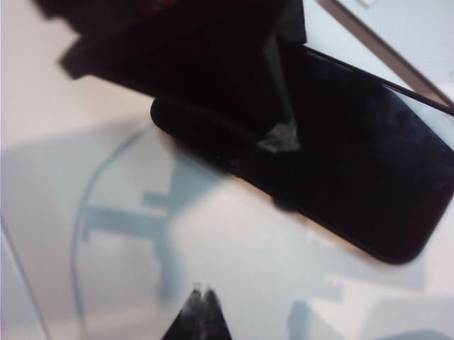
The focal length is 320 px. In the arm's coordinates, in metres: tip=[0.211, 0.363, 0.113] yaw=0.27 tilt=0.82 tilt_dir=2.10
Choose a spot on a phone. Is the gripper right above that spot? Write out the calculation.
Phone: at (369, 178)
Where the gripper would land: (256, 272)
Gap right in the picture ≈ 0.059 m
Gap up in the picture ≈ 0.049 m
Picture right, in the arm's axes = (cos(yaw), sin(yaw)) = (cos(0.27), sin(0.27)) = (0.964, 0.267)
Picture up, in the arm's axes = (-sin(yaw), cos(yaw)) = (-0.267, 0.964)
Move = gap right · picture right + gap up · picture up = 0.059 · (0.964, 0.267) + 0.049 · (-0.267, 0.964) = (0.044, 0.063) m
Target = tip + move = (0.211, 0.363) + (0.044, 0.063) = (0.255, 0.426) m
Distance to move = √(0.044² + 0.063²) = 0.077 m
Lined up (within 0.02 m)? 0.077 ≥ 0.02, so no
